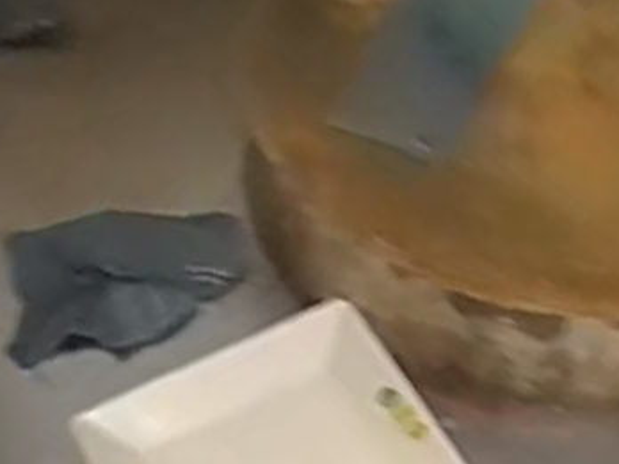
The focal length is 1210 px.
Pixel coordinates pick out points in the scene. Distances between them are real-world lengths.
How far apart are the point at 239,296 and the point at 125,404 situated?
154 mm

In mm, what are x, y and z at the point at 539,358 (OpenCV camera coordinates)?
(131, 73, 699)

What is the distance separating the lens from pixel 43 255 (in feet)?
2.691

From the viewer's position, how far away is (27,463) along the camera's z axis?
76.5 cm

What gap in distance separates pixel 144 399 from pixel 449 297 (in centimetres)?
18.9

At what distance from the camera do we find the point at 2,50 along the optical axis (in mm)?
1022

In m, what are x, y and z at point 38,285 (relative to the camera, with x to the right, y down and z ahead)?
(-0.183, 0.036, 0.804)

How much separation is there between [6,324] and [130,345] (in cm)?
8.7

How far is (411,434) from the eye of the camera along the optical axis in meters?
0.702

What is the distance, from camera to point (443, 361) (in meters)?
0.738

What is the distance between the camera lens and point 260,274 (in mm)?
841

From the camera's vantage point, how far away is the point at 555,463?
77.3cm

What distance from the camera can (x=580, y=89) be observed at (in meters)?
0.808

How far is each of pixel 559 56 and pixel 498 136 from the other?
7.9 cm

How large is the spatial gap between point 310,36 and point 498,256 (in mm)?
252

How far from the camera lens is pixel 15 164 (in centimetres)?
95.2

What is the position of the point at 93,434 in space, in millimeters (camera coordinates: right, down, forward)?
(-127, 119, 699)
